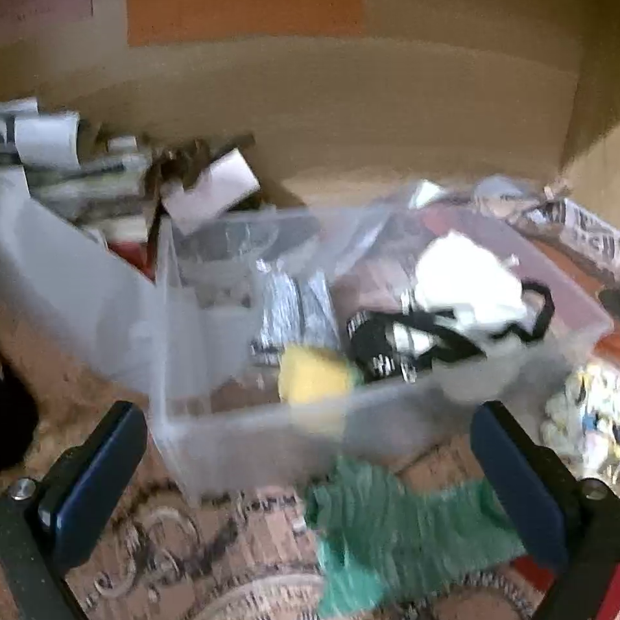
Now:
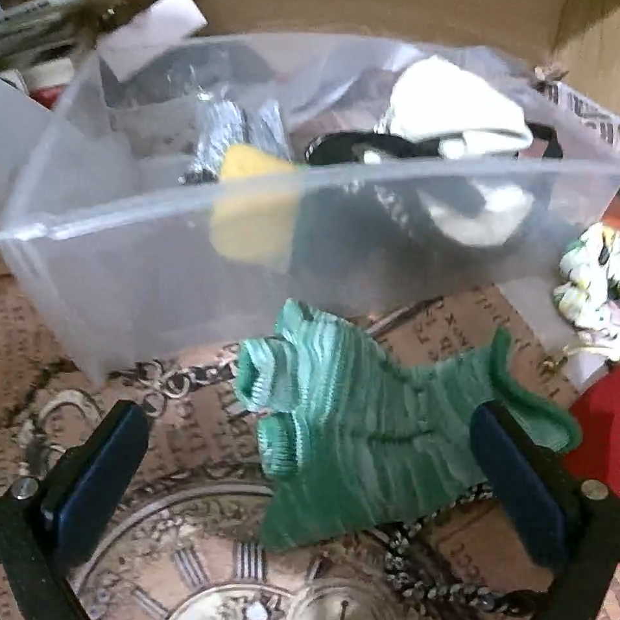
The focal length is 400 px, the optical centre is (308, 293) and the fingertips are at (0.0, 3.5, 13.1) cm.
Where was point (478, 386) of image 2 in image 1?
[472, 511]
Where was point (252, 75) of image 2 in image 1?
[299, 235]
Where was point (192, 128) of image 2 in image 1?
[249, 282]
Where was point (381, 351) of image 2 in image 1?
[403, 490]
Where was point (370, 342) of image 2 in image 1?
[395, 484]
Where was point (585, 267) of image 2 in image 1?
[564, 408]
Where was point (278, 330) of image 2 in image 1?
[333, 478]
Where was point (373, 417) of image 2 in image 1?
[395, 534]
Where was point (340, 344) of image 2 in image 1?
[375, 488]
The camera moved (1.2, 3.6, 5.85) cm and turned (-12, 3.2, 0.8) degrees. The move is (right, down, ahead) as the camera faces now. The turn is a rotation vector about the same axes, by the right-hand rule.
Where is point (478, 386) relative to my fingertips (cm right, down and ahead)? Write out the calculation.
Match in image 1: (472, 511)
Lens distortion: too large to triangulate
Depth ≈ 12.6 cm
Right of the camera ≈ 5.8 cm
Down from the camera ≈ 3.2 cm
From the fingertips = (right, down, depth) - fingertips = (5.8, 3.2, 12.6) - (0.0, 3.5, 13.1) = (5.8, -0.3, -0.5) cm
Between the fingers? no
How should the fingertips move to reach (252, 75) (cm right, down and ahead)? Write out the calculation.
Match in image 1: (299, 235)
Lens distortion: too large to triangulate
Depth ≈ 21.8 cm
Right of the camera ≈ -3.5 cm
Down from the camera ≈ -13.4 cm
From the fingertips = (right, down, depth) - fingertips = (-3.5, -13.4, 21.8) - (0.0, 3.5, 13.1) = (-3.5, -16.9, 8.7) cm
Between the fingers? no
